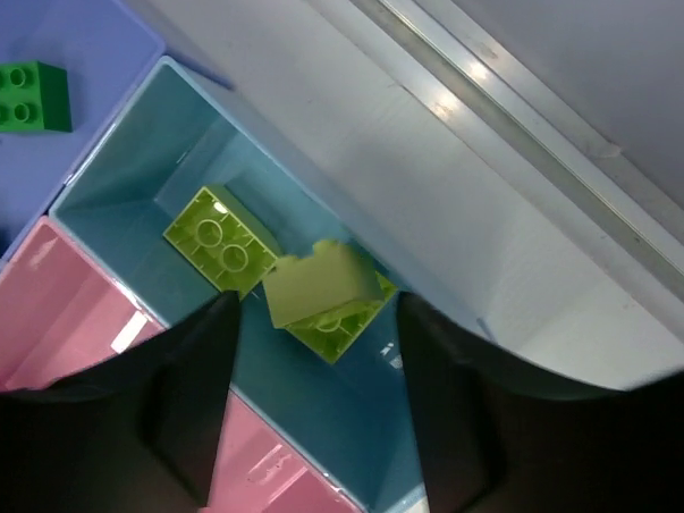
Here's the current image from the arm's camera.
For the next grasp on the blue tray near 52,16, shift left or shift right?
My answer: left.
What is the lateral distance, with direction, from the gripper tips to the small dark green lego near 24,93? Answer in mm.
139 mm to the left, approximately.
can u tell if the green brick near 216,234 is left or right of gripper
From what I can see, left.
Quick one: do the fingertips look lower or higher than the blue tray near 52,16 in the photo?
The fingertips are lower in the photo.
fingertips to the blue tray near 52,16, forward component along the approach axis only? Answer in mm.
The blue tray near 52,16 is 147 mm ahead.
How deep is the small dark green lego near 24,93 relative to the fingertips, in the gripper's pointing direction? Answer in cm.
The small dark green lego near 24,93 is 10.6 cm ahead.
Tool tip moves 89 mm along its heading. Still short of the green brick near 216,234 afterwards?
no
